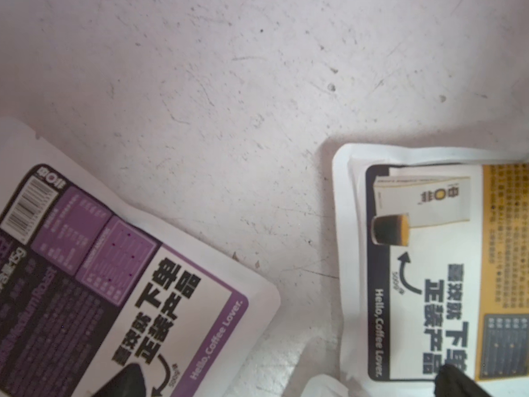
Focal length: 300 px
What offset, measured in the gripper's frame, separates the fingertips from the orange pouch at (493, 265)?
For the tool tip to get to the orange pouch at (493, 265), move it 7.5 centimetres right, 2.3 centimetres up and 2.7 centimetres forward.

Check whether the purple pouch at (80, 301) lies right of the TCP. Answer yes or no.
No.

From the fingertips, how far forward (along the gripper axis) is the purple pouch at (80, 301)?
Projected onto the approach axis, the distance from the fingertips to the purple pouch at (80, 301) comes to 2.4 centimetres.

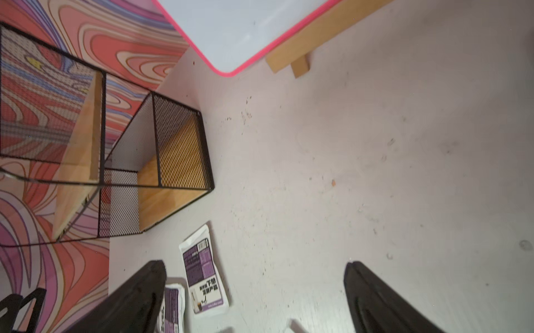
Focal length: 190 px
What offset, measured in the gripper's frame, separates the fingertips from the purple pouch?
For the tool tip to get to the purple pouch, move it 9.3 centimetres left, 20.4 centimetres down and 13.7 centimetres forward.

